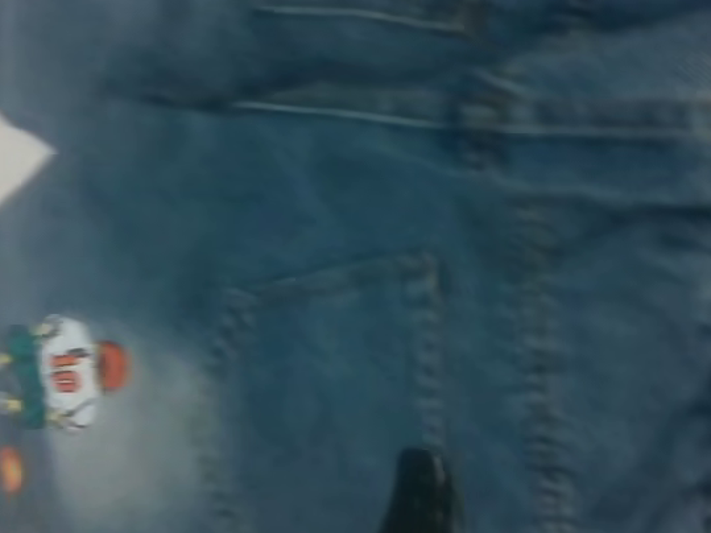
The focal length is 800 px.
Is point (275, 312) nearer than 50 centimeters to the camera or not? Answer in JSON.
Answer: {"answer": true}
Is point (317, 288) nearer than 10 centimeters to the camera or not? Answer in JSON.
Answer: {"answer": false}
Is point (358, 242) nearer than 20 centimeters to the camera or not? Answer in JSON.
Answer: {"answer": false}
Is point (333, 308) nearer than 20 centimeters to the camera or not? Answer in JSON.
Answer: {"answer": false}
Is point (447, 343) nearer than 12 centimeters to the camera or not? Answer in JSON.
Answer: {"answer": false}
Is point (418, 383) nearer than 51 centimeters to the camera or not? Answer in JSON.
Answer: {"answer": true}
